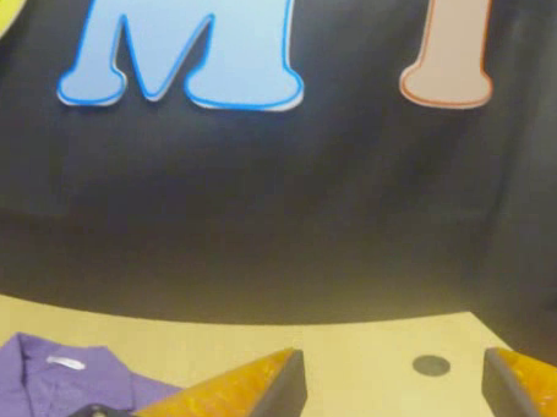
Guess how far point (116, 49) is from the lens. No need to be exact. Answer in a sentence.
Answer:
Looking through the camera, point (116, 49) is about 45 centimetres away.
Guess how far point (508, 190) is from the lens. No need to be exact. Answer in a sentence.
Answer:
Looking through the camera, point (508, 190) is about 56 centimetres away.
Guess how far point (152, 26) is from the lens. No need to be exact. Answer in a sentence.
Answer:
Looking through the camera, point (152, 26) is about 44 centimetres away.
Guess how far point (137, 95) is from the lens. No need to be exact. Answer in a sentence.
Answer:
Looking through the camera, point (137, 95) is about 47 centimetres away.
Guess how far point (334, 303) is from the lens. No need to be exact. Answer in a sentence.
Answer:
Looking through the camera, point (334, 303) is about 58 centimetres away.
